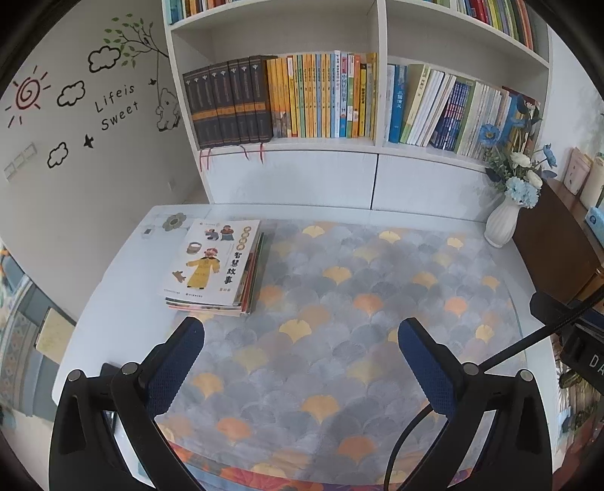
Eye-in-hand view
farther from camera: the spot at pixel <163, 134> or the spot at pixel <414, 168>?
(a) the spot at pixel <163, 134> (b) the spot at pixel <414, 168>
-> a
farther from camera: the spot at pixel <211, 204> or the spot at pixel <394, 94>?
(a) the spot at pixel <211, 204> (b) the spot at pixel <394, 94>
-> a
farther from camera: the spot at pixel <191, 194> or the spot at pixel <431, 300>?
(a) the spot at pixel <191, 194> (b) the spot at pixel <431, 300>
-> a
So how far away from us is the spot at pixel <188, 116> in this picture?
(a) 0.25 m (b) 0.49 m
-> b
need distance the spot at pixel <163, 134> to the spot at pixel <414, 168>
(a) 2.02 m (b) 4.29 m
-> a
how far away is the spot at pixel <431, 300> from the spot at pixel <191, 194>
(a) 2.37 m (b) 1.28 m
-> a
